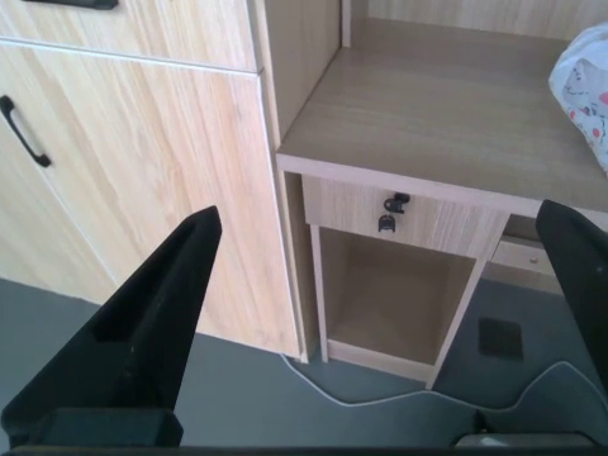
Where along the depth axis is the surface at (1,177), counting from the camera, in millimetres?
Around 795 mm.
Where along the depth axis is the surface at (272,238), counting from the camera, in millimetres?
Around 680 mm.
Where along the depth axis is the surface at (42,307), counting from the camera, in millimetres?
Around 1250 mm.
